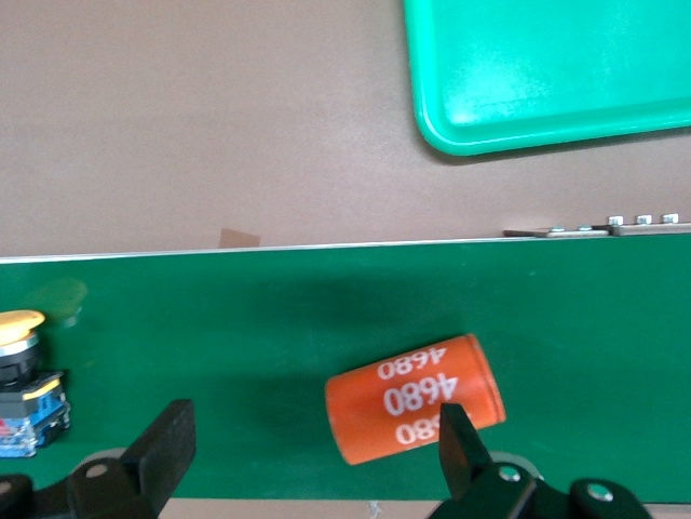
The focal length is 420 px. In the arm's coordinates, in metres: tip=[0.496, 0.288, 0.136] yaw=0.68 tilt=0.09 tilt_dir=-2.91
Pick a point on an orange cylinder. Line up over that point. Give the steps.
Orange cylinder: at (382, 404)
Spot straight below the gripper: (338, 358)
Offset right in the picture ≈ 0.025 m
Offset up in the picture ≈ -0.014 m
Picture right, in the arm's axes = (cos(yaw), sin(yaw)) = (cos(0.68), sin(0.68)) = (0.778, 0.629)
Picture up, in the arm's axes = (-sin(yaw), cos(yaw)) = (-0.629, 0.778)
Move = offset right * picture right + offset up * picture up = 0.025 * (0.778, 0.629) + (-0.014) * (-0.629, 0.778) = (0.028, 0.005) m
Target = tip + move = (0.496, 0.288) + (0.028, 0.005) = (0.524, 0.293) m
Distance to move = sqrt(0.028^2 + 0.005^2) = 0.028 m
Lined up to begin with (within 0.02 m)? 0.028 >= 0.02, so no
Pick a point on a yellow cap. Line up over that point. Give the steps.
Yellow cap: at (17, 323)
Spot straight below the gripper: (338, 358)
Offset right in the picture ≈ -0.174 m
Offset up in the picture ≈ 0.023 m
Picture right, in the arm's axes = (cos(yaw), sin(yaw)) = (cos(0.68), sin(0.68)) = (0.778, 0.629)
Picture up, in the arm's axes = (-sin(yaw), cos(yaw)) = (-0.629, 0.778)
Move = offset right * picture right + offset up * picture up = -0.174 * (0.778, 0.629) + 0.023 * (-0.629, 0.778) = (-0.150, -0.092) m
Target = tip + move = (0.496, 0.288) + (-0.150, -0.092) = (0.346, 0.196) m
Distance to move = sqrt((-0.150)^2 + (-0.092)^2) = 0.176 m
Lined up to begin with (within 0.02 m)? 0.176 >= 0.02, so no
